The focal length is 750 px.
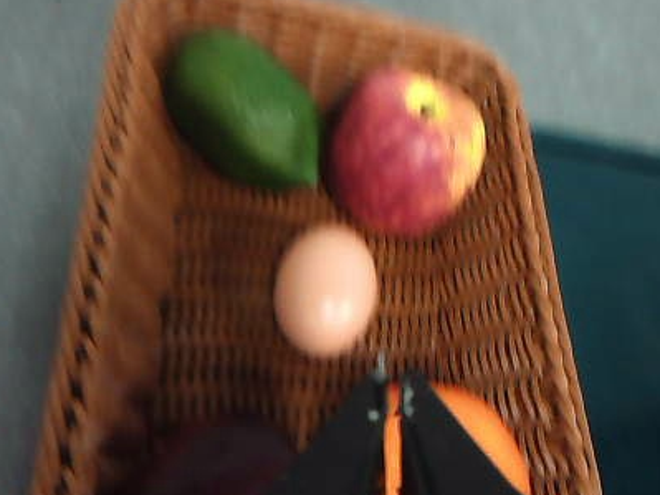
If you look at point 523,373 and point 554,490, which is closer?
point 554,490

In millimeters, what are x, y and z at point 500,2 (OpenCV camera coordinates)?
(118, -170, 508)

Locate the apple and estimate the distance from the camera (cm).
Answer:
(407, 146), 31.9 cm

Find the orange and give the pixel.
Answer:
(493, 441)

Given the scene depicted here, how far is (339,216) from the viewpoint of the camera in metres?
0.38

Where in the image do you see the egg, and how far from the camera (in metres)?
(326, 290), 0.306 metres

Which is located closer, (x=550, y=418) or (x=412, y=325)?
(x=550, y=418)

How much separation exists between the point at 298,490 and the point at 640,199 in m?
0.42

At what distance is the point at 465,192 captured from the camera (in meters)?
0.35

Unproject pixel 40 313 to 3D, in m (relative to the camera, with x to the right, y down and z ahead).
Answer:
(-0.117, 0.027, 0.321)

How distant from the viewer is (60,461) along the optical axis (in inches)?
9.45

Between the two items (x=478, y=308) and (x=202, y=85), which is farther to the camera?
(x=478, y=308)

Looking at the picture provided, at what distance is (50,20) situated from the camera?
388mm

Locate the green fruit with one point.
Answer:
(243, 108)

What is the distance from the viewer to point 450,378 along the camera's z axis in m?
0.35

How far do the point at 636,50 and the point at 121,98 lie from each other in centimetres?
39.3

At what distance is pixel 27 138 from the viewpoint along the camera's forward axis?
0.35 metres

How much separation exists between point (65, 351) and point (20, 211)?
10.9cm

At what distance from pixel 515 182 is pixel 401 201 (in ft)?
0.20

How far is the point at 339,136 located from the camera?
0.34 metres

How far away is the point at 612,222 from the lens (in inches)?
17.31
